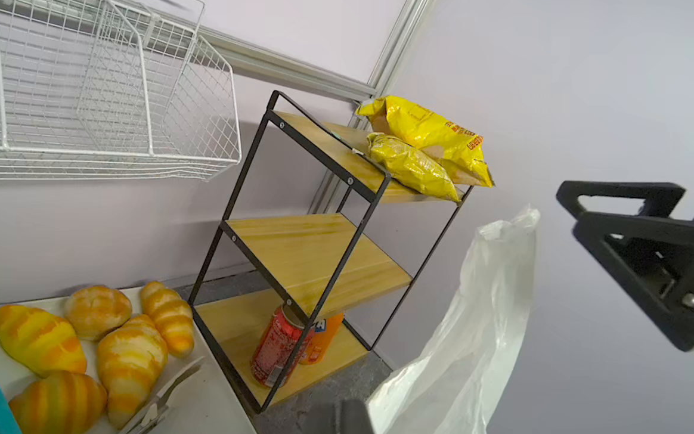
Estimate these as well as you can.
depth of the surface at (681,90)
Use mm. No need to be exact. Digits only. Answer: 599
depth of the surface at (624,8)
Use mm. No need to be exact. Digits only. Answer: 626
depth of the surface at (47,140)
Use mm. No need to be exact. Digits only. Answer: 443
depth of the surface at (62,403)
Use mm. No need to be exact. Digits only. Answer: 407
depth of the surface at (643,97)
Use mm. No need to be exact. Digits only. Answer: 624
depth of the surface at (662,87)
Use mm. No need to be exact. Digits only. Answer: 610
